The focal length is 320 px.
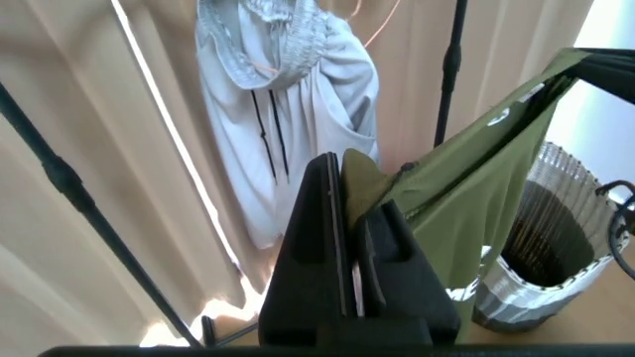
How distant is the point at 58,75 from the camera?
47.2 centimetres

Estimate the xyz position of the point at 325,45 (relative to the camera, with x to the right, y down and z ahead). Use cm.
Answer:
(0.7, -11.2, 27.3)

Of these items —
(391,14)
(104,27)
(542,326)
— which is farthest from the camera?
(542,326)

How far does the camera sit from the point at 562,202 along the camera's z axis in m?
0.91

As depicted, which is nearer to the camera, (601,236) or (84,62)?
(84,62)

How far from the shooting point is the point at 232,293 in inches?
40.44

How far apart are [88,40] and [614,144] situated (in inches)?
59.17

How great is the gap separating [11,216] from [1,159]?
11.0 cm

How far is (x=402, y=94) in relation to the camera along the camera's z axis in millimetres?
786

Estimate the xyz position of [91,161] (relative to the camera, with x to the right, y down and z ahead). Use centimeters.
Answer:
(-40.5, -3.0, 57.3)

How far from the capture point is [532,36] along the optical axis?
2.816 ft

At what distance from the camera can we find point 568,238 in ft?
2.94

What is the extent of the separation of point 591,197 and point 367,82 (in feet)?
2.81

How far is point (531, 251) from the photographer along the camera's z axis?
3.288 ft

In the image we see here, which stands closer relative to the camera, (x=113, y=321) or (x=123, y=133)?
(x=123, y=133)

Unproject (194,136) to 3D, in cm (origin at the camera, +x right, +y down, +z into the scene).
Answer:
(-24.3, -8.2, 63.8)

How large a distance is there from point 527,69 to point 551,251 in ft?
1.78

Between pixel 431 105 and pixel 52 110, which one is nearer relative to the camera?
pixel 52 110

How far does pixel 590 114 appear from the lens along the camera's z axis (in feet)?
3.66

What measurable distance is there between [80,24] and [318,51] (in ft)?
1.26

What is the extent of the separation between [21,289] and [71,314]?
0.14 meters

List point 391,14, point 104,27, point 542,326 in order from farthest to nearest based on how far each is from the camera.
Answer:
1. point 542,326
2. point 391,14
3. point 104,27

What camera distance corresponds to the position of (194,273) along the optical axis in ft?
2.95
